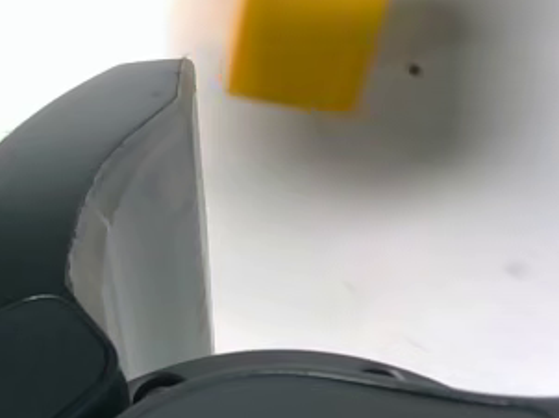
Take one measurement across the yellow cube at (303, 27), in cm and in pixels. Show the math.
Actual span ~ 4.2 cm
Endpoints: (235, 15), (379, 41)
Span in pixels = sqrt((379 - 235)**2 + (41 - 15)**2) = 146 px
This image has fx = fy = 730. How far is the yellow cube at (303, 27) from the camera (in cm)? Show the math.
Depth = focal length * actual span / span in pixels = 730 * 4.2 / 146 = 21.0 cm
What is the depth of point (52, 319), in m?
0.073
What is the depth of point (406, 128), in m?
0.261
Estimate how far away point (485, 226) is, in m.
0.277
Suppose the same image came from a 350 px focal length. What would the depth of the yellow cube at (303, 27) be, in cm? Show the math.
Depth = focal length * actual span / span in pixels = 350 * 4.2 / 146 = 10.1 cm
